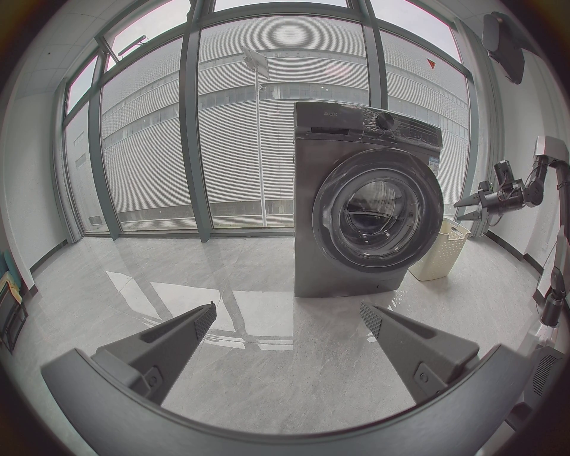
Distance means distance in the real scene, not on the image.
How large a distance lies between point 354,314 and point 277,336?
372 millimetres

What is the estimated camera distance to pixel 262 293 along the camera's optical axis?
0.789 m

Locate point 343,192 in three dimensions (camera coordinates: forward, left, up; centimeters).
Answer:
(50.2, -20.4, 12.1)

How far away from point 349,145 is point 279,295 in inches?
29.24

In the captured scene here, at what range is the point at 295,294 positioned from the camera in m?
0.728

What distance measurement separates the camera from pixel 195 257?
3.534 ft

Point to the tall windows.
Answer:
[149,149]

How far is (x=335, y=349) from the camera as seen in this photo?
49.6 cm

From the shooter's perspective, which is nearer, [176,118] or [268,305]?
[268,305]

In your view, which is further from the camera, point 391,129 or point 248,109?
point 248,109

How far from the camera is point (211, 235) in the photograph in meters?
1.364

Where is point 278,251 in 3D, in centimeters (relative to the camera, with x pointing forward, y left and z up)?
(115.5, 4.4, -17.8)

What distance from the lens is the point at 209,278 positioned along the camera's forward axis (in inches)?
34.91

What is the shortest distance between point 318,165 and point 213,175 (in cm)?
105.9

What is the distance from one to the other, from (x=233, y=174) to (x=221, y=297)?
93.8cm

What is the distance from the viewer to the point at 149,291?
0.733 metres

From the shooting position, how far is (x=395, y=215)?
0.538 meters

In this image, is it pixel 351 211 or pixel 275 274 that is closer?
pixel 351 211
